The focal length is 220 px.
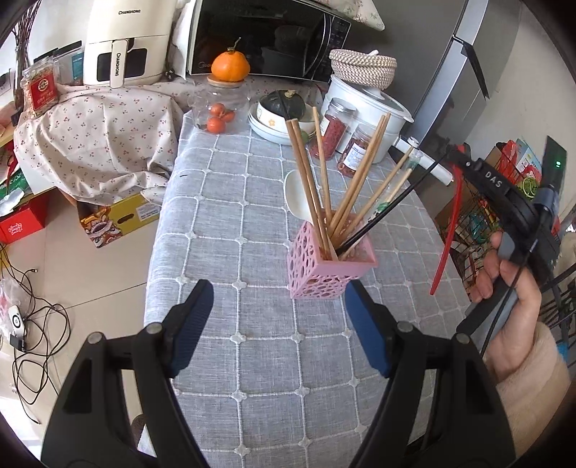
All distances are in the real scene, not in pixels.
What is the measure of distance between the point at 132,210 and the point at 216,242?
0.416 m

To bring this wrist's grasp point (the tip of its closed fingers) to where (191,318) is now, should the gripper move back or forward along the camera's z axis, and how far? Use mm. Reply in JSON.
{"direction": "back", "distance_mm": 49}

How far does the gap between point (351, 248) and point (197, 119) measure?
1.406 feet

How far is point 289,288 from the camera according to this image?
0.280 m

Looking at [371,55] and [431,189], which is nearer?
[371,55]

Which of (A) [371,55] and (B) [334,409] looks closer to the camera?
(B) [334,409]

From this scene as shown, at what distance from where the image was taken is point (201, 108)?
40.1cm

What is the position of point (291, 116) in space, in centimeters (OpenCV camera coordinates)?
(3.0, -24.5, 44.9)

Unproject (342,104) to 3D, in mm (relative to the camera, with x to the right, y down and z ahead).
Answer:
(133, -252, 397)

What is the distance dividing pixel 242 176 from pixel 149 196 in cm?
33.2

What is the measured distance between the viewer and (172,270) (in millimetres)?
256

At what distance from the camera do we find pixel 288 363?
220mm

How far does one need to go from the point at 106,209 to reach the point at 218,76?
0.438 meters

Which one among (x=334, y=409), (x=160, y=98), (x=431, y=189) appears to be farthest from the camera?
(x=431, y=189)

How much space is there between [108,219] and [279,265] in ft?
1.681

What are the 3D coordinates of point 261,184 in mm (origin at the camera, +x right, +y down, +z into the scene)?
(-29, -75, 392)

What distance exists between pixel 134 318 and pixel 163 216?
34.9 centimetres

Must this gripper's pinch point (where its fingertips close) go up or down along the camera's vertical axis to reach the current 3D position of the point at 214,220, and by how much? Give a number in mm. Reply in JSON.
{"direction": "up", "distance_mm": 44}

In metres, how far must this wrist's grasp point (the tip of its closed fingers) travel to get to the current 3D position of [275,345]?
0.145

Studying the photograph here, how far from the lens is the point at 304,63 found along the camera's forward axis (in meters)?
0.517

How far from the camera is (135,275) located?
51.8 cm

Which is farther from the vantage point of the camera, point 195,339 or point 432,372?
point 432,372

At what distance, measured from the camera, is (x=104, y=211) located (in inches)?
18.00

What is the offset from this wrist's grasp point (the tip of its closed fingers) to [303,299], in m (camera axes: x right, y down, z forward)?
(0.033, 0.061, 0.149)

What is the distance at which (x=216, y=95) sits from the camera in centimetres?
39.8

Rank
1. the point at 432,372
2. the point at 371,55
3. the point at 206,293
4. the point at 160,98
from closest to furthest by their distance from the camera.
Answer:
1. the point at 206,293
2. the point at 432,372
3. the point at 371,55
4. the point at 160,98

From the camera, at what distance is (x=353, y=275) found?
0.237 metres
